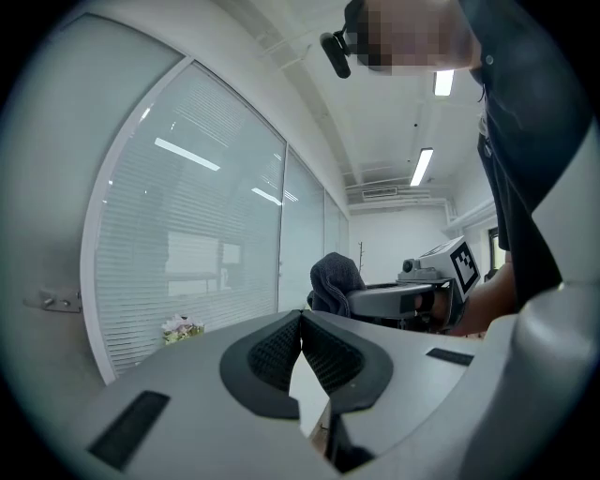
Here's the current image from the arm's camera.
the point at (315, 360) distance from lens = 0.08m
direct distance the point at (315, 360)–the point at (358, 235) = 4.15m
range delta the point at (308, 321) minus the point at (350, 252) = -3.80m
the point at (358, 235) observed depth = 3.86m
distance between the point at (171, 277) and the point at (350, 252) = 3.97m
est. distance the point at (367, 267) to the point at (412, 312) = 3.96m
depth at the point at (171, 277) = 0.47m
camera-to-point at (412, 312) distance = 0.11m
